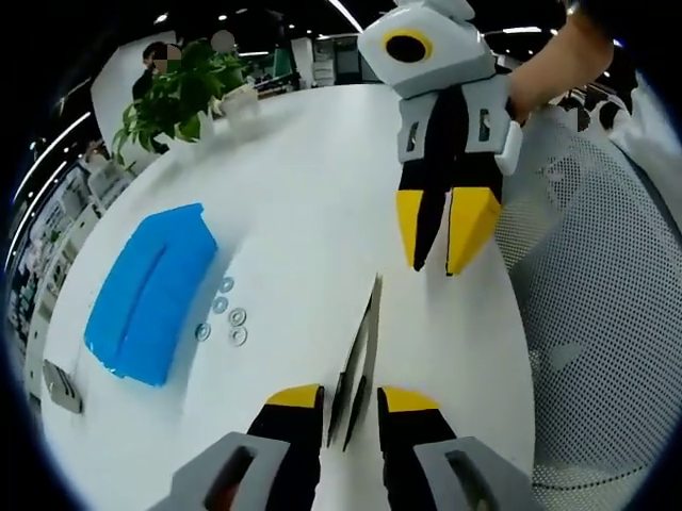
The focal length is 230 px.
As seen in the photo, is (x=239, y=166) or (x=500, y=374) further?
(x=239, y=166)

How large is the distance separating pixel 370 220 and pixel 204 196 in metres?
0.27

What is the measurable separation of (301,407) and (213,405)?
0.297ft

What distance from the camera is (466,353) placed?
12.8 centimetres

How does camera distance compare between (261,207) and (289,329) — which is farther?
(261,207)

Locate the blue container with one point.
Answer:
[150, 293]

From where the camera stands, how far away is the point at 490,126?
82mm

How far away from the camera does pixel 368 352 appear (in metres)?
0.14

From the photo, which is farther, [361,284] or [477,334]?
[361,284]

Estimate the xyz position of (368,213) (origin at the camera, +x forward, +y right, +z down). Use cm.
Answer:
(21.2, 1.5, -6.1)

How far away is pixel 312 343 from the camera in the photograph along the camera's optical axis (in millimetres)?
141

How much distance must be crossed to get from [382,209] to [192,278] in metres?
0.19

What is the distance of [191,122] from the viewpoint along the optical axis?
30.9 centimetres

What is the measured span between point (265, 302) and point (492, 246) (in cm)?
20.3

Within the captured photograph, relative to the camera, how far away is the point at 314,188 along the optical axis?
0.25m

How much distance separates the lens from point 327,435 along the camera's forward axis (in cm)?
10.6

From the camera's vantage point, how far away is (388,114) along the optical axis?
0.45 m

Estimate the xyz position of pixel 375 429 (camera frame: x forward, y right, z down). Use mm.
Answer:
(107, 13, 87)

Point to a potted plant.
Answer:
(176,96)
